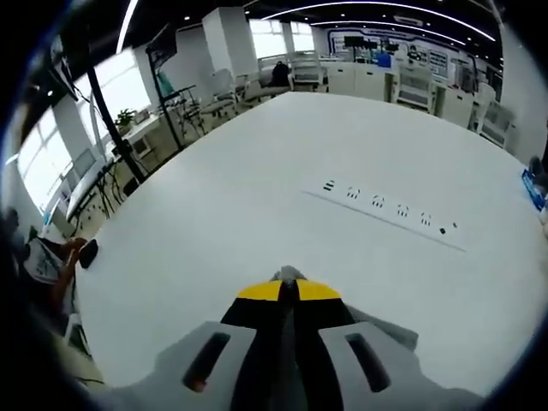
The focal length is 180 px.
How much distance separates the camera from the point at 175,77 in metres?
3.009

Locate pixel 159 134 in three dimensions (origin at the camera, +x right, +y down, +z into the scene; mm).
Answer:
(-1949, -1017, 2212)

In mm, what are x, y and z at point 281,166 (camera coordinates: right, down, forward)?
(-5, -66, 358)

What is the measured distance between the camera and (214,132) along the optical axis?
1.921 feet

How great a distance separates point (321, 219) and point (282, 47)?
20.667ft

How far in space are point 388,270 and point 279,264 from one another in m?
0.136

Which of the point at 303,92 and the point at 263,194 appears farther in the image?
the point at 303,92

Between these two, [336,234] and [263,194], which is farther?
[263,194]

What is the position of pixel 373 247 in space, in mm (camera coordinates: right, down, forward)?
(115, 61, 207)

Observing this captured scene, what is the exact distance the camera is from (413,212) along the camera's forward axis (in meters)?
0.226

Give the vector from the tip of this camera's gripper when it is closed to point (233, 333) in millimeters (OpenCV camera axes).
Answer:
(-32, -2, -72)

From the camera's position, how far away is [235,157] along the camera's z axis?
418 mm

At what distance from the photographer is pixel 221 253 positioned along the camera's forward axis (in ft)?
0.780

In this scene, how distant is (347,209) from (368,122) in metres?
0.353

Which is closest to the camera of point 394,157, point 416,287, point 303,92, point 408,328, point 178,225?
point 408,328

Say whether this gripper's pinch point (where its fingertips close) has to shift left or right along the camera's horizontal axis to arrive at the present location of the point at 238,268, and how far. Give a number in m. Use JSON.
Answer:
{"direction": "left", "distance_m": 0.071}

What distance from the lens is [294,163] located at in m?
0.360

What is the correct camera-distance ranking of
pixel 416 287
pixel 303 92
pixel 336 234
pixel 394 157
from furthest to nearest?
pixel 303 92 → pixel 394 157 → pixel 336 234 → pixel 416 287

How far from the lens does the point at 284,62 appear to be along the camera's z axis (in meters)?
2.308

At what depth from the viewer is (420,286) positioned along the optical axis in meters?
0.153

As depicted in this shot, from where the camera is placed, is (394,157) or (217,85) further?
(217,85)

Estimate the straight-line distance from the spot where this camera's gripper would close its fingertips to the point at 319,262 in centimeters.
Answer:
8.9

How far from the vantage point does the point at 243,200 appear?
306mm

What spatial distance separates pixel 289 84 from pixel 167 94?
172.5cm

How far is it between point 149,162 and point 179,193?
10.238ft

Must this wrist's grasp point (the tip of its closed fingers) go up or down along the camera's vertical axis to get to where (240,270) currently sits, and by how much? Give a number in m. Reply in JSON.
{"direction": "down", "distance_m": 0.036}

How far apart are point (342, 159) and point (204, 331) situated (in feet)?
1.156
